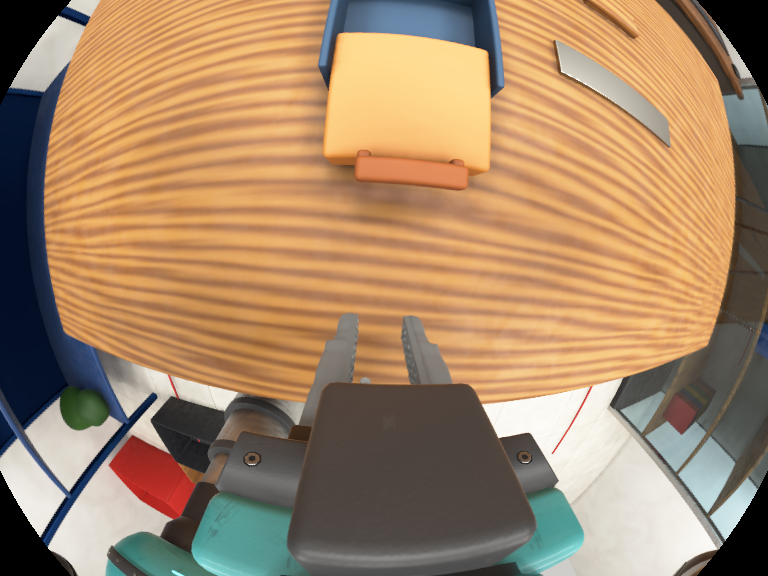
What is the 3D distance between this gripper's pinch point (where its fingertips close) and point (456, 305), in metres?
0.133

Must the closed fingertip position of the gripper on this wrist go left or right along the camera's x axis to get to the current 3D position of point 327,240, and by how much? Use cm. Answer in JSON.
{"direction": "left", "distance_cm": 5.3}

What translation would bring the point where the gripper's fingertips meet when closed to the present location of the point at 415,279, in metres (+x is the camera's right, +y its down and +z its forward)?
(0.035, -0.034, 0.095)

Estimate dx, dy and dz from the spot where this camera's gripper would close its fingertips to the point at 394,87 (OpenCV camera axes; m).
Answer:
(0.011, -0.188, -0.003)

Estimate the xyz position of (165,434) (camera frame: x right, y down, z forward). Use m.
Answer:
(-1.529, 1.025, 1.114)

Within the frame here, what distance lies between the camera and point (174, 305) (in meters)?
0.261

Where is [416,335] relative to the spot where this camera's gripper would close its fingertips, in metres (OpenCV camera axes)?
(0.020, 0.001, -0.030)

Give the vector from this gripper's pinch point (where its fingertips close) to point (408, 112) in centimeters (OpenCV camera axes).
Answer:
(2.2, -16.5, 0.4)

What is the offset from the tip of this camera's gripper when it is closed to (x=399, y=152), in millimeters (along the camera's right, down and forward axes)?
(15, -131, 15)

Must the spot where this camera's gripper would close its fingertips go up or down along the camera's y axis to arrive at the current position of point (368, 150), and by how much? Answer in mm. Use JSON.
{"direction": "up", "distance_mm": 124}

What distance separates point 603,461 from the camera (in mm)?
1857

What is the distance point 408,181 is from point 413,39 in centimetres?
14.6

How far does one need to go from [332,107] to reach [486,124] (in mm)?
128

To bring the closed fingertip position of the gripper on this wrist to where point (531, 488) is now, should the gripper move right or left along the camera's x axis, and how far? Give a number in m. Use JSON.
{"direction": "right", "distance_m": 0.037}

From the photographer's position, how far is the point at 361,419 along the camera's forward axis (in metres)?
0.038

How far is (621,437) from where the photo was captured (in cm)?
172.2

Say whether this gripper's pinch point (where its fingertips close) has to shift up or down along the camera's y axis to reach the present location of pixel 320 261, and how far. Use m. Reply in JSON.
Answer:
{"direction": "up", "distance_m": 0.052}

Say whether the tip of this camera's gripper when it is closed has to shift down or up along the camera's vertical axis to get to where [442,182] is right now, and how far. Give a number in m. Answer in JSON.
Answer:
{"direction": "up", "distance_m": 0.097}

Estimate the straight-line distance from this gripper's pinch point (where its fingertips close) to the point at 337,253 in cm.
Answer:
11.2

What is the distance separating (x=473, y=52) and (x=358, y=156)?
0.516ft
